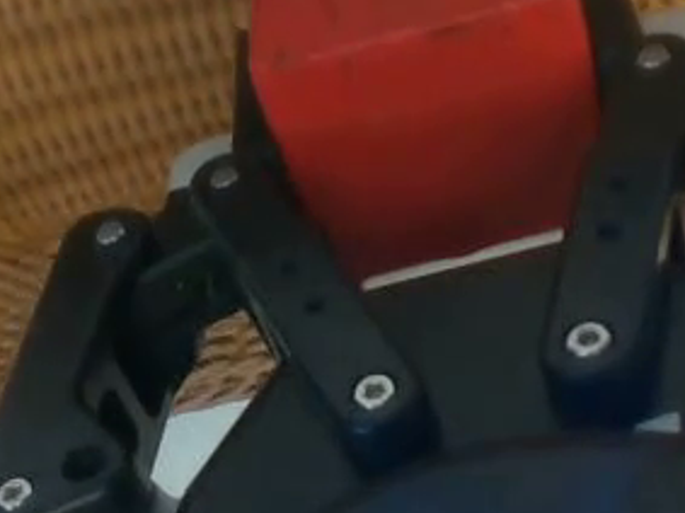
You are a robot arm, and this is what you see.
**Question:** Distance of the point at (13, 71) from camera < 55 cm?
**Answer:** yes

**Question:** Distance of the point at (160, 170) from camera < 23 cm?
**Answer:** no

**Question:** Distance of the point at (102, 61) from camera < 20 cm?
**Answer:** no

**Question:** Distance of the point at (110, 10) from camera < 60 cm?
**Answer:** yes

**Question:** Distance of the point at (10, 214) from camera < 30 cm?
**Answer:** no

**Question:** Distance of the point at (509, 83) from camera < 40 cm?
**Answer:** yes

